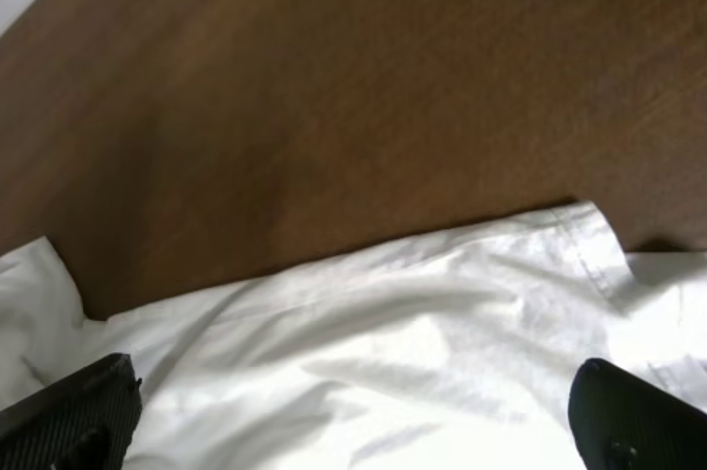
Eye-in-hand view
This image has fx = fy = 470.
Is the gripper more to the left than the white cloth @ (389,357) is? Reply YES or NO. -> YES
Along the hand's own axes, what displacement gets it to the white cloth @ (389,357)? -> 2.0 centimeters right, 12.5 centimeters down and 14.5 centimeters forward
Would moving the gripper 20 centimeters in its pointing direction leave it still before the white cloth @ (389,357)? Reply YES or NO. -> NO
